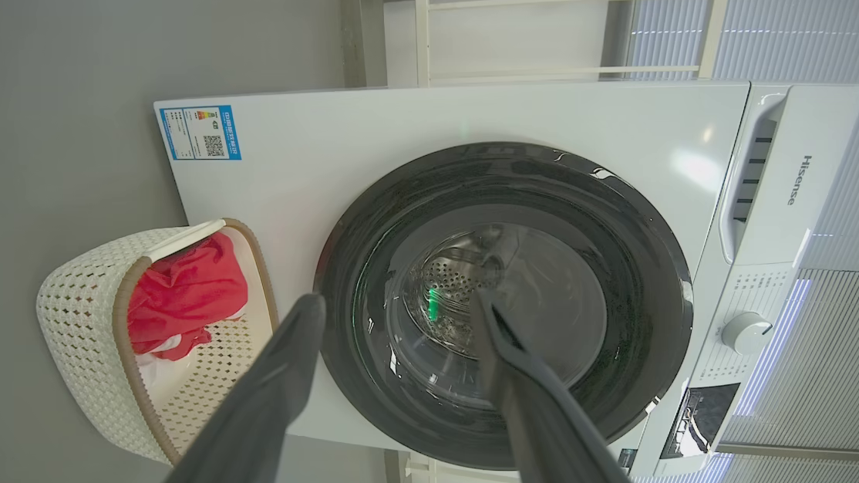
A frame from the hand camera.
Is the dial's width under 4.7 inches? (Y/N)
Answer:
Y
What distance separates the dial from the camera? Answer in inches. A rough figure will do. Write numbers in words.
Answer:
seventeen inches
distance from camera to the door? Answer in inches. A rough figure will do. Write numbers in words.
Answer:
sixteen inches
